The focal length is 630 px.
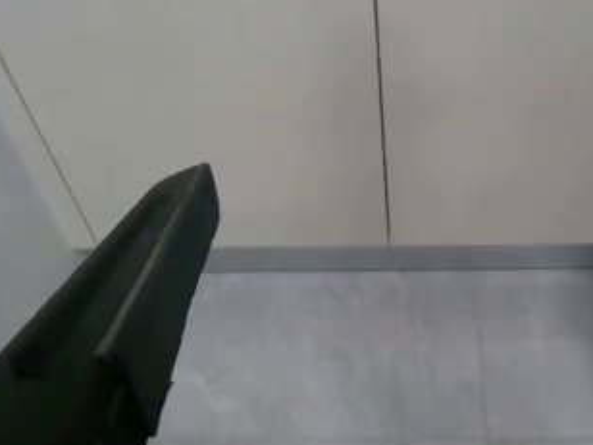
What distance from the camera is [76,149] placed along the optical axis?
83.5 cm

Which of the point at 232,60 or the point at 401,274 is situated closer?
the point at 232,60

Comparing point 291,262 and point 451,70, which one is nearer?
point 451,70

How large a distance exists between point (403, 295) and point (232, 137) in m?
0.38

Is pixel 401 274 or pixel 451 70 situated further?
pixel 401 274

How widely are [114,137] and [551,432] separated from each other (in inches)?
26.37

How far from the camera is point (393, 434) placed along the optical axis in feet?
2.70

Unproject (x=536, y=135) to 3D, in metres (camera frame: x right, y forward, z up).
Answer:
(0.292, 0.726, 0.106)

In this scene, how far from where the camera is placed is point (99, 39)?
0.72m

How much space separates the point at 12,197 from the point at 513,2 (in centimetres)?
64.0

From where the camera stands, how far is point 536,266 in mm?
967

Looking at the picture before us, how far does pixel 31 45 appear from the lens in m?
0.73

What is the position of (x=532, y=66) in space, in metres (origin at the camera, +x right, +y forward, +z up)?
(0.262, 0.661, 0.174)

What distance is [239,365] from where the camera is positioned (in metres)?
0.94

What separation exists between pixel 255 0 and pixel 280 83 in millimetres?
101

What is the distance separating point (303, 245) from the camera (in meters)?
0.92

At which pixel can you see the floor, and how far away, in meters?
[430, 378], 0.871 meters

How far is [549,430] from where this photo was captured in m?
0.78
